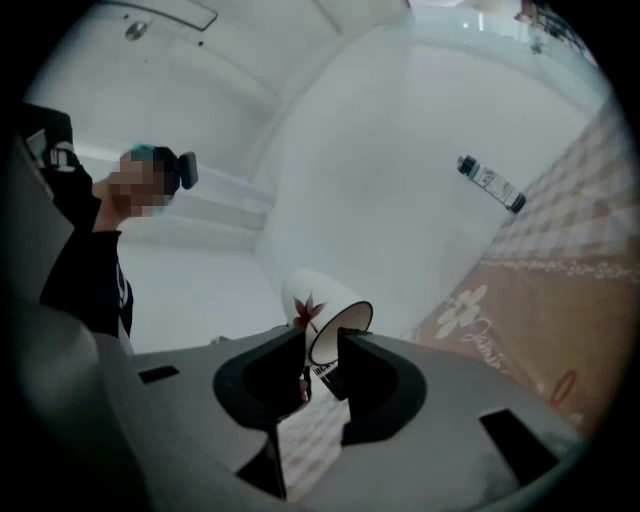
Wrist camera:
The spot at (233,330) lies at roughly 654 millimetres from the camera.
The spot at (382,323) lies at roughly 577 millimetres from the camera.
The spot at (395,327) has a depth from the camera of 544 millimetres.
